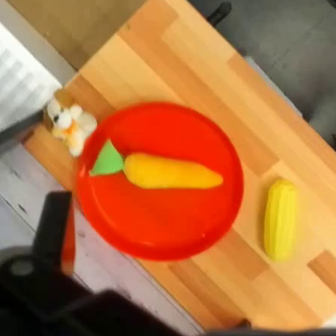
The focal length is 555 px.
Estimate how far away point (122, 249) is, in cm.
62.7
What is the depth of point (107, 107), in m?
0.62
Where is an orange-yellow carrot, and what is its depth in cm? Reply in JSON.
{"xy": [175, 172], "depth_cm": 59.0}
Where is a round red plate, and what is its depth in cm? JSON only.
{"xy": [163, 227], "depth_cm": 63.4}
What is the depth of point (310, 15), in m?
1.23
